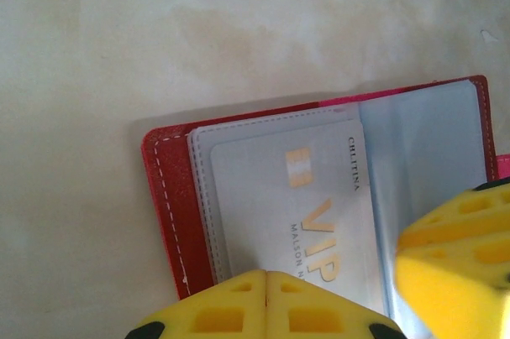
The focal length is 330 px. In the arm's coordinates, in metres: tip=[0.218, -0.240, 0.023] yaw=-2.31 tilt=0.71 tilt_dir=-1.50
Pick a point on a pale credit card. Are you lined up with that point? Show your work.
Pale credit card: at (294, 195)
Going straight down, the gripper lands at: (248, 278)
Gap right in the image ≈ 0.010 m
Gap up in the image ≈ 0.026 m
Image right, in the arm's axes = (cos(yaw), sin(yaw)) = (cos(-2.31), sin(-2.31)) = (-0.674, -0.739)
Image up, in the arm's axes = (-sin(yaw), cos(yaw)) = (0.739, -0.674)
Move = gap right · image right + gap up · image up = 0.010 · (-0.674, -0.739) + 0.026 · (0.739, -0.674) = (0.012, -0.025) m
Goal = tip + move = (0.218, -0.240) + (0.012, -0.025) = (0.230, -0.265) m
Distance to move = √(0.012² + (-0.025)²) = 0.028 m
Lined up (within 0.02 m)? 0.028 ≥ 0.02, so no
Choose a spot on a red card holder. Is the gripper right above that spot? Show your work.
Red card holder: at (165, 146)
Going straight down, the gripper lands at: (248, 278)
Gap right in the image ≈ -0.029 m
Gap up in the image ≈ 0.039 m
Image right, in the arm's axes = (cos(yaw), sin(yaw)) = (cos(-2.31), sin(-2.31)) = (-0.674, -0.739)
Image up, in the arm's axes = (-sin(yaw), cos(yaw)) = (0.739, -0.674)
Move = gap right · image right + gap up · image up = -0.029 · (-0.674, -0.739) + 0.039 · (0.739, -0.674) = (0.048, -0.005) m
Goal = tip + move = (0.218, -0.240) + (0.048, -0.005) = (0.266, -0.245) m
Distance to move = √(0.048² + (-0.005)²) = 0.048 m
Lined up (within 0.02 m)? 0.048 ≥ 0.02, so no
